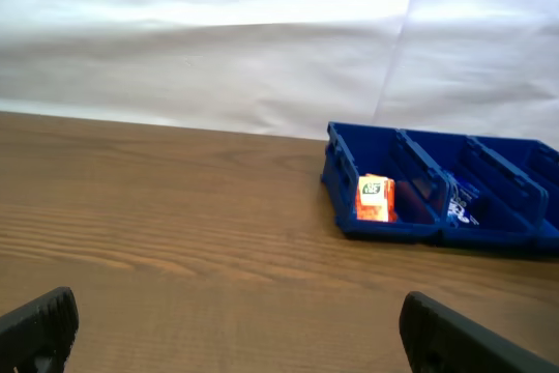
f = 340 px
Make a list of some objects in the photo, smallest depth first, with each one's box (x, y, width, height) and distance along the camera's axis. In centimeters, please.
blue plastic bin: [406, 131, 142, 117], 36.7 cm
orange tic tac box: [355, 174, 41, 48], 37.8 cm
blue snack package: [445, 171, 42, 56], 41.4 cm
blue plastic bin: [322, 122, 126, 119], 46.9 cm

